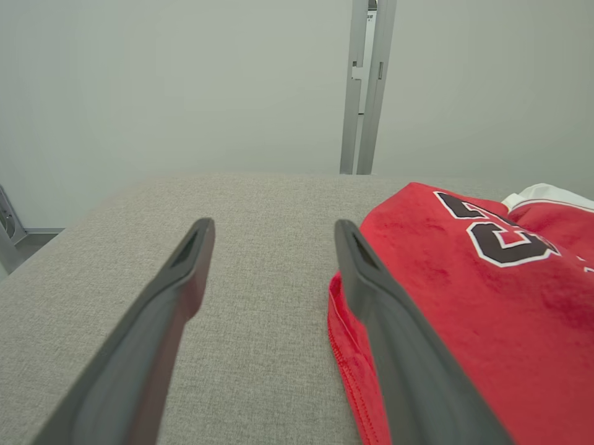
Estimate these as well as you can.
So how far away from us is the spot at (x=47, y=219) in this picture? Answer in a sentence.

It's about 85.0 cm away.

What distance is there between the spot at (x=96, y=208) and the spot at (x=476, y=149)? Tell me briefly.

Straight line: 80.6 cm.

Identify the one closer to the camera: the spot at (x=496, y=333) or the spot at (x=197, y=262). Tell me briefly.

Closer: the spot at (x=197, y=262)

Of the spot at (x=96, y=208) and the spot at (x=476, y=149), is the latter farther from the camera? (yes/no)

yes

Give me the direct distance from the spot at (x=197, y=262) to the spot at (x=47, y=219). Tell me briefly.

About 107.4 cm.

